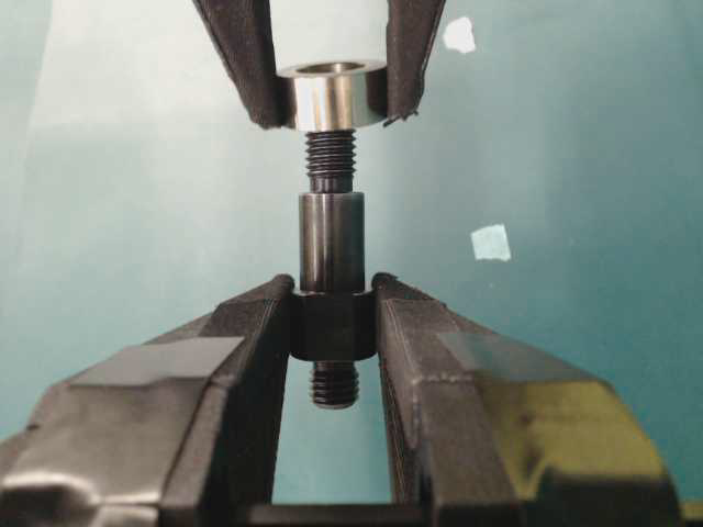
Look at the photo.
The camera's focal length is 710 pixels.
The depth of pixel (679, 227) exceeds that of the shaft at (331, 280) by 76 mm.
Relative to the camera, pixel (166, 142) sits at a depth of 280 mm.
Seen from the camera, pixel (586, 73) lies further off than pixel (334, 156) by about 106 mm.
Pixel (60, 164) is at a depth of 285 mm.
